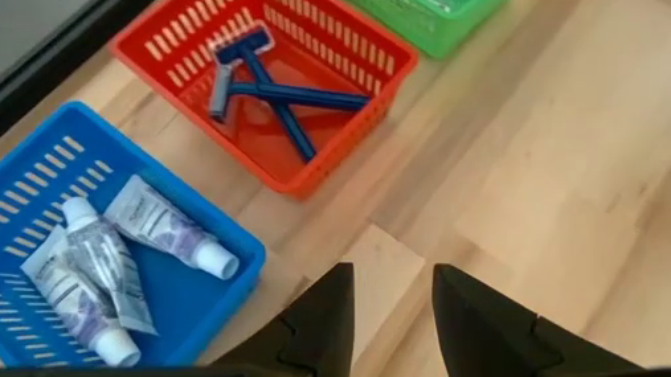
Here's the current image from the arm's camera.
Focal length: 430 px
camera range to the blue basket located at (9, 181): 24.4 cm
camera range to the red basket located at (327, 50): 29.6 cm
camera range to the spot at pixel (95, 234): 25.4 cm
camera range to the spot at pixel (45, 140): 24.9 cm
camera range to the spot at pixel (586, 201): 25.7 cm
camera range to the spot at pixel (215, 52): 31.0 cm
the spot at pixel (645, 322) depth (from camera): 22.7 cm
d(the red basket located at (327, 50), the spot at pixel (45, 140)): 17.8 cm
